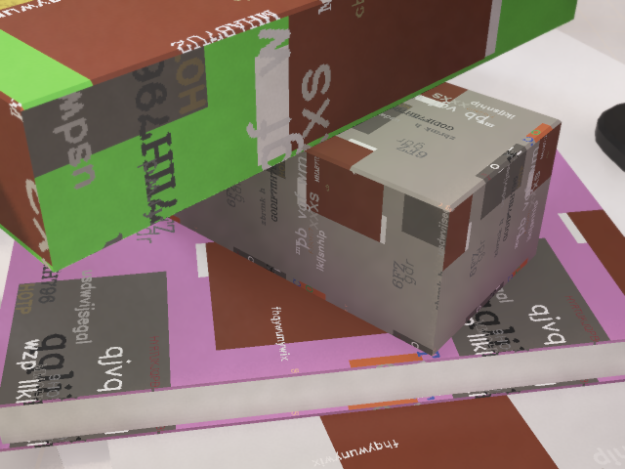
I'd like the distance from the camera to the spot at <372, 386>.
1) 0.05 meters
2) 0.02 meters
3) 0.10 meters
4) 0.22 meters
4)
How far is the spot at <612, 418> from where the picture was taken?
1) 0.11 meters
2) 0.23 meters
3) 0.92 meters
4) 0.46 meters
2)
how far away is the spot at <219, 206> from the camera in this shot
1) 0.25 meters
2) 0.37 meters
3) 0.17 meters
1)
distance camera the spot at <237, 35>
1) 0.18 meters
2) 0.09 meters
1)
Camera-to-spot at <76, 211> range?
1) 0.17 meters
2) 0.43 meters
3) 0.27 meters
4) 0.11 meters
1)
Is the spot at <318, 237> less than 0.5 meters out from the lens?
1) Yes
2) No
1)
